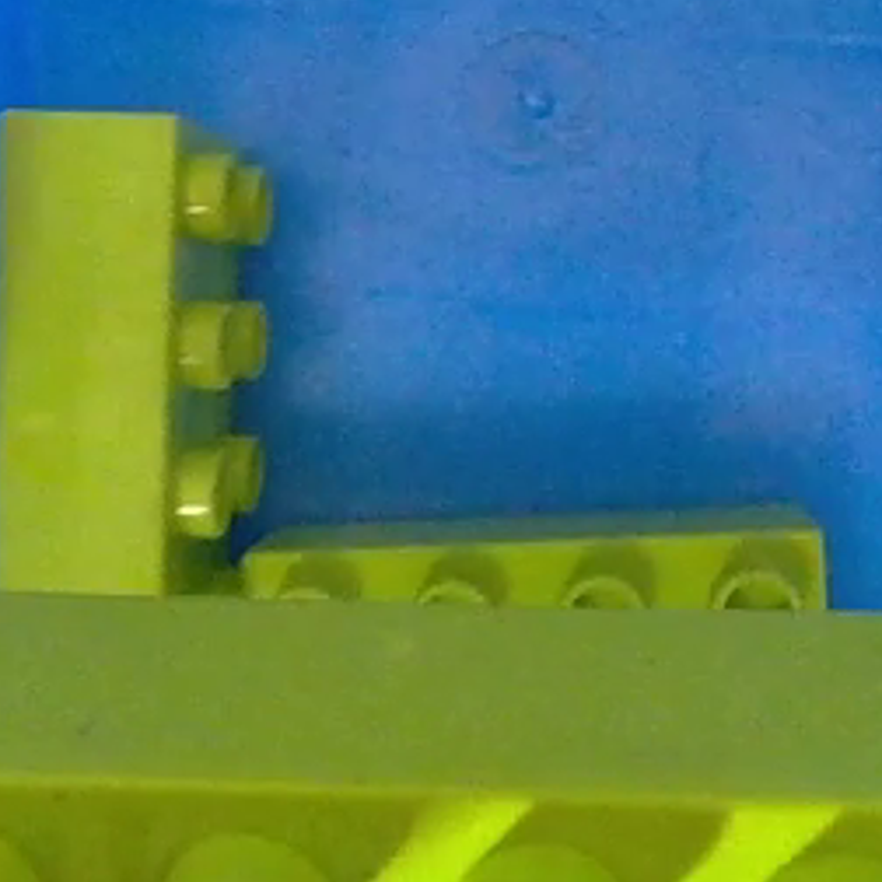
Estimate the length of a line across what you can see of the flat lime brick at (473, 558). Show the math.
Actual size: about 6.3 cm
Opposite edges: (246, 558), (824, 558)
Size in the image = 824 - 246 = 578 px
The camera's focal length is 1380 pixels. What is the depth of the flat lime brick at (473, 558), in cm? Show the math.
Depth = focal length * actual size / size in the image = 1380 * 6.3 / 578 = 15.0 cm
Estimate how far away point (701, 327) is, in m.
0.164
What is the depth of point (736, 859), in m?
0.074
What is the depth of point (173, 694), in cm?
8.2
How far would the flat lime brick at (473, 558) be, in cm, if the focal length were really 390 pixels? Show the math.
Depth = focal length * actual size / size in the image = 390 * 6.3 / 578 = 4.3 cm
